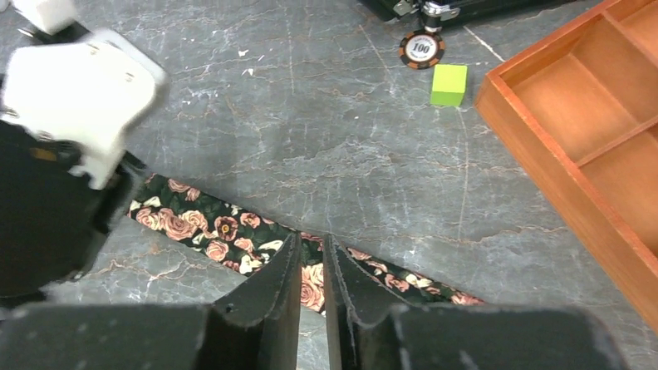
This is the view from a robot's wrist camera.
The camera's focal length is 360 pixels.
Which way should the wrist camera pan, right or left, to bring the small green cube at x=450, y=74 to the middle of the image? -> right
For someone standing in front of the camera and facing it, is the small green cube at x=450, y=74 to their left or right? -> left
